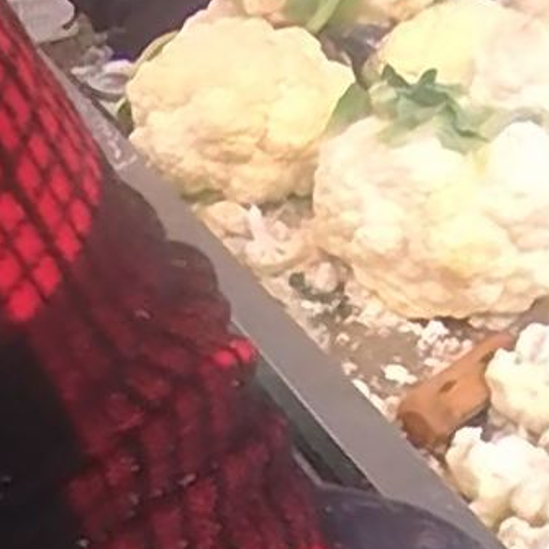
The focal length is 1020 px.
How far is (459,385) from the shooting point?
1.919 feet

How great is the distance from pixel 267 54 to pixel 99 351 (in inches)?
18.73

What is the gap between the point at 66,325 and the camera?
27.5cm

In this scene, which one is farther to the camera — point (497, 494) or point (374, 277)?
point (374, 277)

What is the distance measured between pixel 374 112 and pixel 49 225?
408 mm

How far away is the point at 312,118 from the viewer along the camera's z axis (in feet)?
2.398

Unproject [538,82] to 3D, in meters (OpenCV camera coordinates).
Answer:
(0.179, -0.130, 0.693)

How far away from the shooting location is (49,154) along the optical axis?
25.6cm

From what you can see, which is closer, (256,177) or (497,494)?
(497,494)

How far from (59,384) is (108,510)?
0.147 feet

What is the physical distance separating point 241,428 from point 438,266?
313 millimetres

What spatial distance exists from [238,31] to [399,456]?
0.386 m

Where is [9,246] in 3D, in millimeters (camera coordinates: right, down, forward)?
(-65, -7, 248)

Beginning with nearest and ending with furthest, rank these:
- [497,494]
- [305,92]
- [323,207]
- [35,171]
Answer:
[35,171], [497,494], [323,207], [305,92]

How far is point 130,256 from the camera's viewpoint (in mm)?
289

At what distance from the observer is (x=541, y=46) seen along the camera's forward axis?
688 millimetres

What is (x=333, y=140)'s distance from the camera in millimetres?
653

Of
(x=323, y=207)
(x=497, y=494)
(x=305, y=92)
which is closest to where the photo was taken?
(x=497, y=494)

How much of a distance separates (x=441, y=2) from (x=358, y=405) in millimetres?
397

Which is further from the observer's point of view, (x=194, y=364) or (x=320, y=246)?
(x=320, y=246)

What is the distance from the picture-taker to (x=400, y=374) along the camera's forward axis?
632 mm

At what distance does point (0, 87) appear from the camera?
9.40 inches

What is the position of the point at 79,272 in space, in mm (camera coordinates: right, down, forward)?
(-52, 0, 271)
